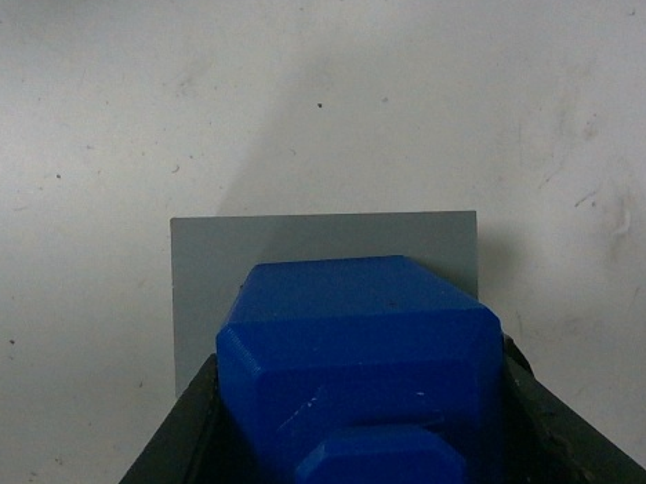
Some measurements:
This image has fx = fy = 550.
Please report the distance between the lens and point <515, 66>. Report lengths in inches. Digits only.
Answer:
9.7
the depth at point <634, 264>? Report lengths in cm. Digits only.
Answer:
25.1
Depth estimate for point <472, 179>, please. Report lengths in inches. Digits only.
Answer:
9.7
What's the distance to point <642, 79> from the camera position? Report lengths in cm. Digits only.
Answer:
25.2
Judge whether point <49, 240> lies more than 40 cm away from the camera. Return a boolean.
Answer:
False
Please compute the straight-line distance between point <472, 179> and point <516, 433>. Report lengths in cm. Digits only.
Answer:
17.5
